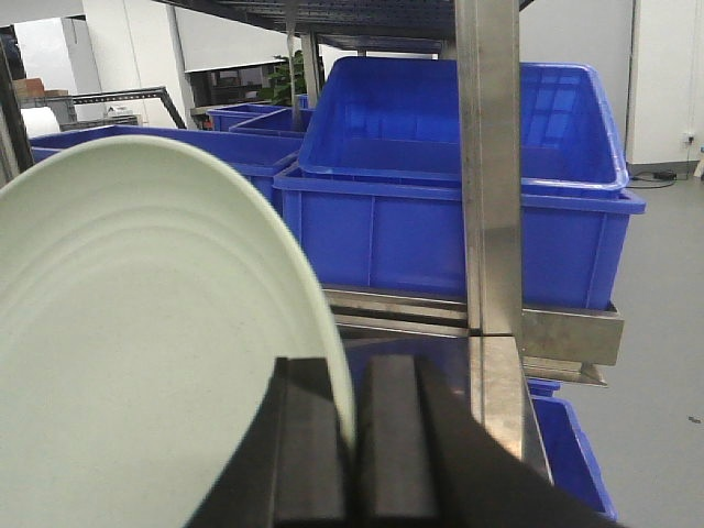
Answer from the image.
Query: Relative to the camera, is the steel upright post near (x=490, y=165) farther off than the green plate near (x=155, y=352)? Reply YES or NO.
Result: YES
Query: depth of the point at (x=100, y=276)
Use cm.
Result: ~17.7 cm
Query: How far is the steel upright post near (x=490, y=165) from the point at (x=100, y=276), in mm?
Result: ~500 mm
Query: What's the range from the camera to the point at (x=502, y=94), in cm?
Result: ~58.3 cm
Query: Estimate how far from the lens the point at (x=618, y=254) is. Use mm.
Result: ~657 mm
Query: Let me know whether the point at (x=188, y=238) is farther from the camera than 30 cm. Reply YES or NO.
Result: NO
